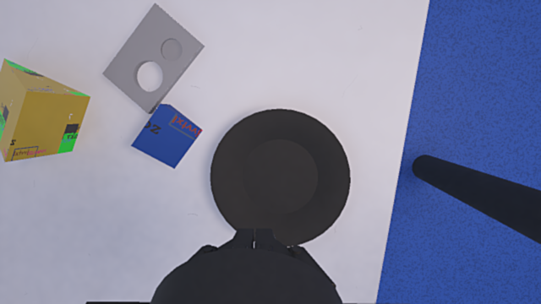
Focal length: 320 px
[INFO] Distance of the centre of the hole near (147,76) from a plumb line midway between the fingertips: 173 mm
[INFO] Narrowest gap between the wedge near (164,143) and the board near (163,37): 9 mm
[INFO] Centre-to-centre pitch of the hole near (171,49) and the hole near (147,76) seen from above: 37 mm
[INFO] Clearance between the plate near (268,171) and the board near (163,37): 78 mm
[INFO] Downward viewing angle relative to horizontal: 82 deg
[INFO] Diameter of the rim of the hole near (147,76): 33 mm
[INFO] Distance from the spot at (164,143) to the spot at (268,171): 115 mm
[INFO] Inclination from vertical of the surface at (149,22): 90 deg
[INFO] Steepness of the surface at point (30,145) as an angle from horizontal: 90 deg
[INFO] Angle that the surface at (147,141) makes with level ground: 28 deg
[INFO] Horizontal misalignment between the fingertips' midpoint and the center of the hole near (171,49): 171 mm
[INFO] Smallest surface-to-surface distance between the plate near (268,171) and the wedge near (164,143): 30 mm
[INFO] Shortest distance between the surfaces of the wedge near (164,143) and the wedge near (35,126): 73 mm
